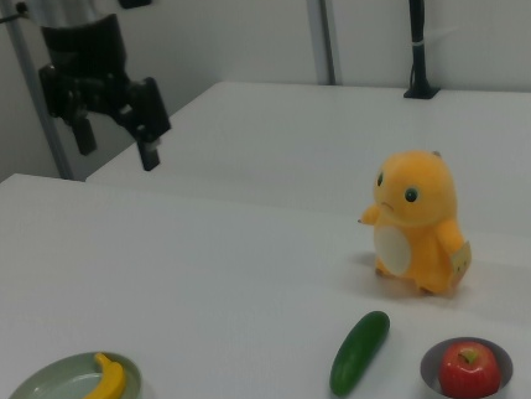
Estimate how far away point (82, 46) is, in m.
0.729
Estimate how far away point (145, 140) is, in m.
0.798
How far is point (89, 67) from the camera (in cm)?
74.2
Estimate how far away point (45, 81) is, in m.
0.812
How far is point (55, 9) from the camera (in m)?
0.698
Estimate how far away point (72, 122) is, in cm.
83.1
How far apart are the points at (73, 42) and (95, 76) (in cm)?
3.9
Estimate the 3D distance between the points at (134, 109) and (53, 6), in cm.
13.4
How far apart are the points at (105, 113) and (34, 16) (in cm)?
12.1
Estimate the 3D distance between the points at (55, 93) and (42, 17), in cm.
12.5
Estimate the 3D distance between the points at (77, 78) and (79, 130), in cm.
10.6
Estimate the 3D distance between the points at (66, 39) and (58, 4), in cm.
3.7
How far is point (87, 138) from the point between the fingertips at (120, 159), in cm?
4.8
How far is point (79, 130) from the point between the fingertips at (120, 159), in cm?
5.5
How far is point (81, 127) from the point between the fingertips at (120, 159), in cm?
5.6
